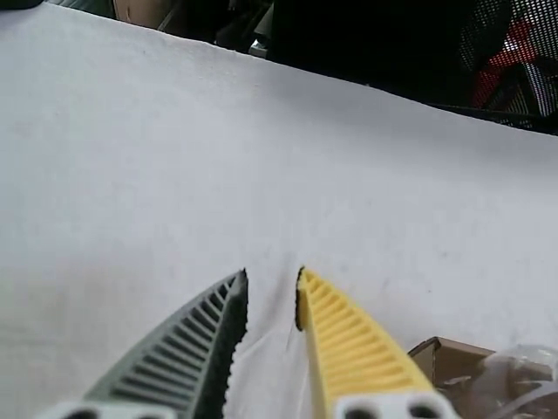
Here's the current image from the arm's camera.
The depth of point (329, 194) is 32.8 centimeters.
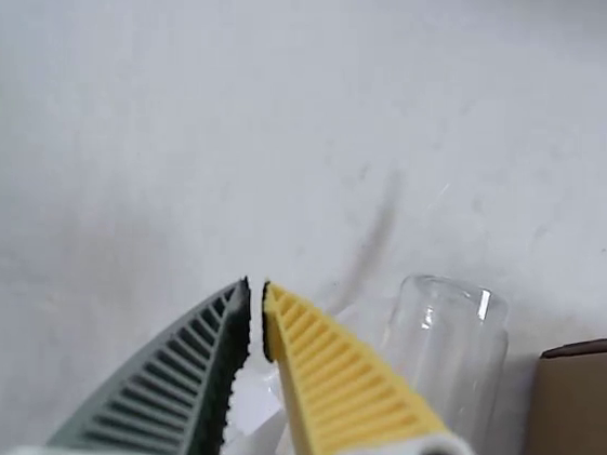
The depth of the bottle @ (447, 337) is 21.5 centimeters.
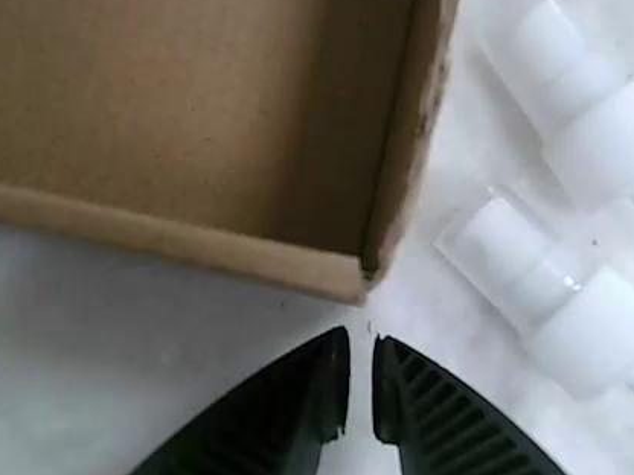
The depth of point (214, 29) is 16.4 centimeters.
